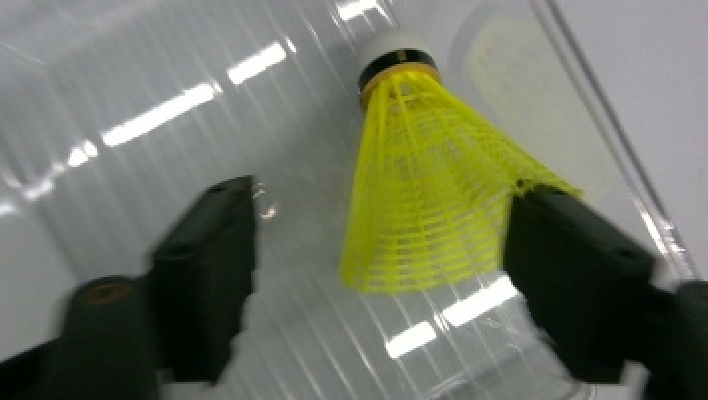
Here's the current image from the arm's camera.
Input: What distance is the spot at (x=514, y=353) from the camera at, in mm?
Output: 167 mm
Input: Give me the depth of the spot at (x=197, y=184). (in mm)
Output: 158 mm
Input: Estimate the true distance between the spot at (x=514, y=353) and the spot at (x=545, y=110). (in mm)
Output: 94 mm
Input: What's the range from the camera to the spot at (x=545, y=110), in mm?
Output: 166 mm
